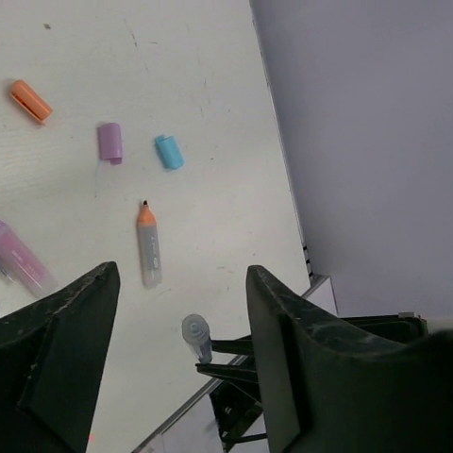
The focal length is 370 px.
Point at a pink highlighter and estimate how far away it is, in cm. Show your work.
Position in the image: (8, 247)
Edge pixels: (1, 261), (22, 242)
Size in the image = √((22 − 1)² + (261 − 242)²) = 28 px
Physical size ≈ 2.5 cm
Distance = focal length × physical size / size in the image = 370 × 2.5 / 28 = 33.0 cm
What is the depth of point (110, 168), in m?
0.43
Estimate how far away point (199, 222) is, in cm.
52.8
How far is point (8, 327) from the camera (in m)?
0.08
